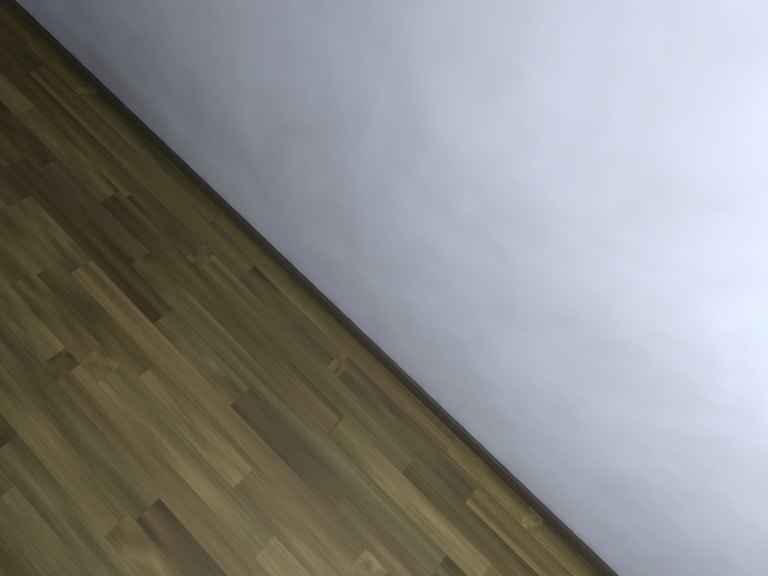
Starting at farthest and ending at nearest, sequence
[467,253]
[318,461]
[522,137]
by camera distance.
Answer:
[318,461], [467,253], [522,137]

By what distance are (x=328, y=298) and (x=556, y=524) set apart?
107.5 centimetres

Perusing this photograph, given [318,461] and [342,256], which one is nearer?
[342,256]

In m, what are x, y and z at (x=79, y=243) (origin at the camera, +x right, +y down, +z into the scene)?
(-1.089, -0.159, 1.698)

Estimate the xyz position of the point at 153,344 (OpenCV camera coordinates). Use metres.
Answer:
(-0.777, 0.190, 1.600)

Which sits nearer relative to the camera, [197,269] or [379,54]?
[379,54]

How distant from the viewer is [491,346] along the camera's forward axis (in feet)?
3.80

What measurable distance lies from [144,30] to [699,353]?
1.58 meters

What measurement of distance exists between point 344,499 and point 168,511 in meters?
0.52

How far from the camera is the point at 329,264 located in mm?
1514

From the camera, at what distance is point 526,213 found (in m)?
0.81

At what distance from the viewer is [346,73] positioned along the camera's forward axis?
0.90 metres

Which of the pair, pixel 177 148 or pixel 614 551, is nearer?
pixel 614 551

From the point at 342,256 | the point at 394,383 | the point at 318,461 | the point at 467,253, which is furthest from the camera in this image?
the point at 394,383

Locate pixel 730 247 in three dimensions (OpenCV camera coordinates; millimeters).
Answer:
(446, -52, 611)

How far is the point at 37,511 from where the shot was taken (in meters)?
1.34

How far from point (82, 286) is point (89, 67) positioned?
0.93 m

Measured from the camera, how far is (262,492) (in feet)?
4.84

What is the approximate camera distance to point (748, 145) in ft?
1.73

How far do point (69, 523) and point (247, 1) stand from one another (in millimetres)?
1445

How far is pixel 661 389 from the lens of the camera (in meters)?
0.86

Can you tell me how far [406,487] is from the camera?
1.57 metres

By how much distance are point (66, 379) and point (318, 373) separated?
792 mm
